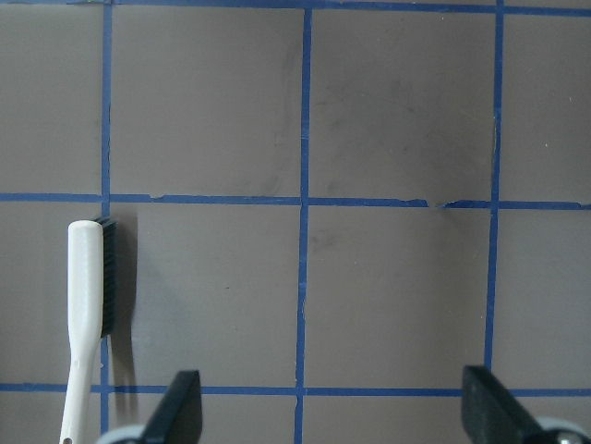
You're trying to reach the white brush handle seen at <85, 233>. Move left or right? Answer in JSON.
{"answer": "left"}
Along the gripper's pointing direction, would the white brush handle seen at <85, 233> lie beyond a 0.8 m advance? Answer in JSON.
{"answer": false}
